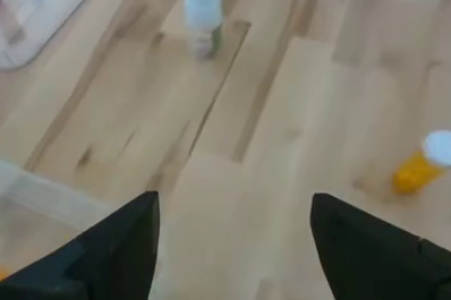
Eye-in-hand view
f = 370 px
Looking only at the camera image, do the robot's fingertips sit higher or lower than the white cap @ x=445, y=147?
Lower.
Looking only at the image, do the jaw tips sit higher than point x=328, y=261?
Yes.
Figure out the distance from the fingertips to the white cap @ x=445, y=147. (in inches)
7.9 inches.
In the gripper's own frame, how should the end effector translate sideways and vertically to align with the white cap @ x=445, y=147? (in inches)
5.9 inches to the right / 1.2 inches down.
